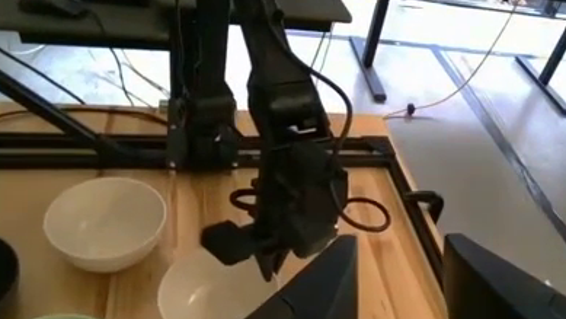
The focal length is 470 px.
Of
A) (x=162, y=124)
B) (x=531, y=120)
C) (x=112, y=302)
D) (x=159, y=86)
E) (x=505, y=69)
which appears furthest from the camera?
(x=505, y=69)

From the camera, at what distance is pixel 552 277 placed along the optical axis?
1977 millimetres

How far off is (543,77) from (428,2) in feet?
4.858

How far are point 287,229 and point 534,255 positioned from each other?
196.8 cm

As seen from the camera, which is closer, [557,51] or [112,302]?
[112,302]

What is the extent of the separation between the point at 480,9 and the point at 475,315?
16.667 ft

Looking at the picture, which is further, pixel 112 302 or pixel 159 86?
pixel 159 86

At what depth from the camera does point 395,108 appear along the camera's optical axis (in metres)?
2.899

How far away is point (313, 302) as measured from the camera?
0.072 metres

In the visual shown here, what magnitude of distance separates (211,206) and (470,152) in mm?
2187

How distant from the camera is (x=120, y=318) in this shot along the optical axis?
663 mm

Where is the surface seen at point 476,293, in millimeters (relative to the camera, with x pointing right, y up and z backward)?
(34, -24, -78)

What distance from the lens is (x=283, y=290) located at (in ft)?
0.252

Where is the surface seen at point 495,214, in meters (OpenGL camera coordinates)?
(1.077, -0.280, -2.258)

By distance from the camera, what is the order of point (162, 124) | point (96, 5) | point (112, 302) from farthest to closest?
point (96, 5)
point (162, 124)
point (112, 302)

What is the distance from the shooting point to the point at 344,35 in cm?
356.7

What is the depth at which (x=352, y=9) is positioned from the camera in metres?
3.832

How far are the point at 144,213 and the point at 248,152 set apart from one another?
0.257 meters

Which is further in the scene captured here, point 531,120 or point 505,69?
point 505,69

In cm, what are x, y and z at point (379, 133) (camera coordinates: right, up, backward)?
(21.7, 5.9, -104.6)

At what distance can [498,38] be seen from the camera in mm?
4025

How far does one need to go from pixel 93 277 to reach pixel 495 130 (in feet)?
8.939

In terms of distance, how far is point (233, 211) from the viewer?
0.838 m
